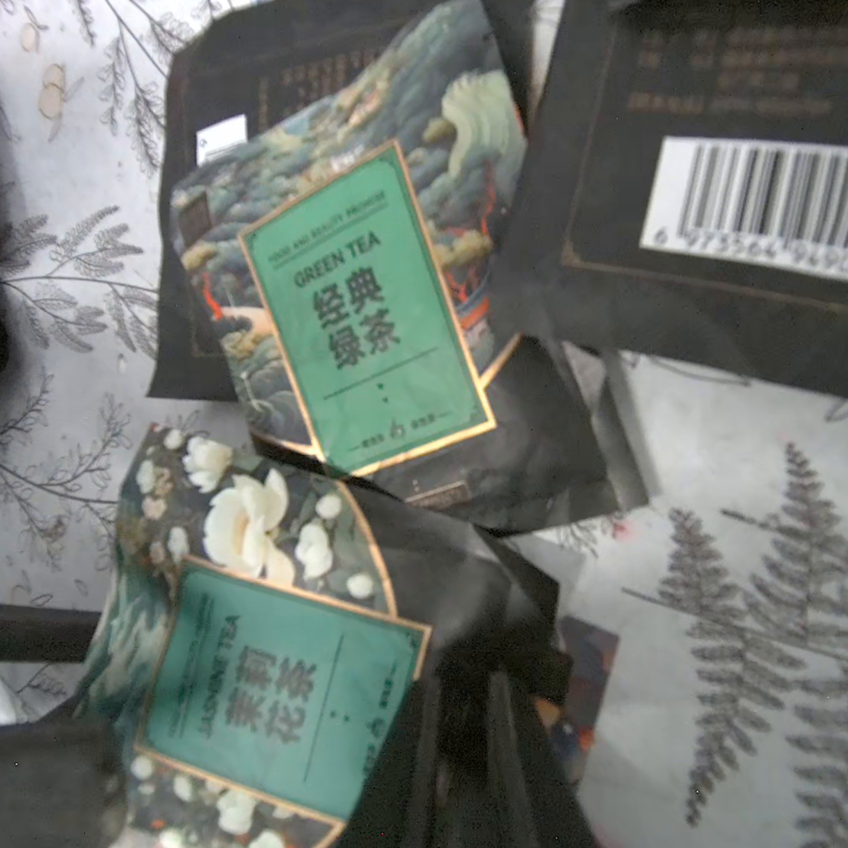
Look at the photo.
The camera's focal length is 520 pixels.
(1) How far past the fingertips, in the pointing direction, is the dark sachet at pixel (503, 456), in metres?
Solution: 0.017 m
(2) What's the sideways correction so the jaws line up with the dark sachet at pixel (503, 456), in metres?
Solution: right: 0.006 m
(3) How far should the fingers shift up or down, in the wrist frame, to be in line with the dark sachet at pixel (503, 456), in metres?
Solution: up: 0.040 m
